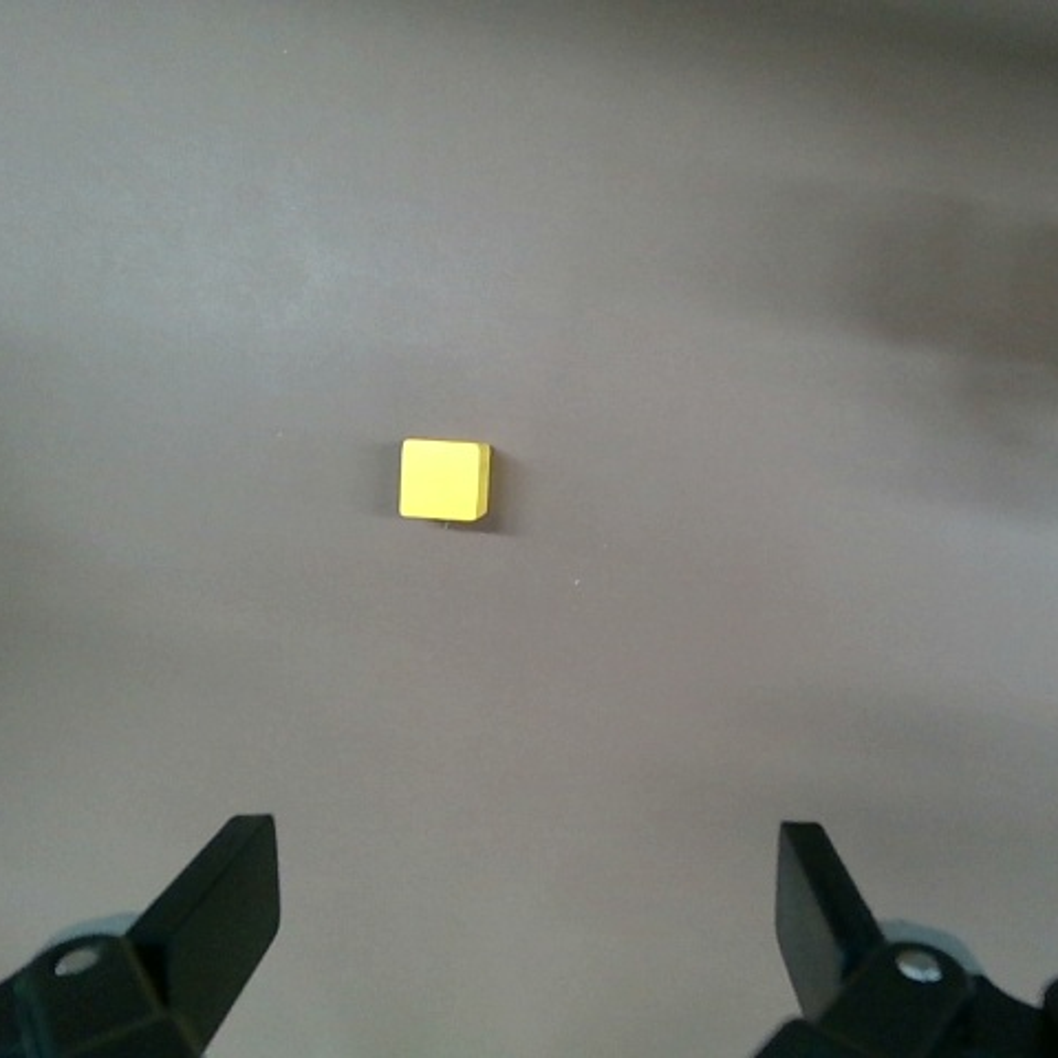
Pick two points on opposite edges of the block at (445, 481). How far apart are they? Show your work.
Physical size ≈ 5.2 cm
Endpoints: (443, 523), (447, 442)
Apparent size = sqrt((447 - 443)^2 + (523 - 442)^2) = 81 px
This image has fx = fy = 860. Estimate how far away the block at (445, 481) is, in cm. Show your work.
Distance = focal length * physical size / apparent size = 860 * 5.2 / 81 = 55.2 cm
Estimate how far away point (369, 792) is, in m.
0.615
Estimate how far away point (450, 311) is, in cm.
58.2
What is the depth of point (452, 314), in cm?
58.2
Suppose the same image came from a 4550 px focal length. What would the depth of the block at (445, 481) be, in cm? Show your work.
Distance = focal length * physical size / apparent size = 4550 * 5.2 / 81 = 292.1 cm
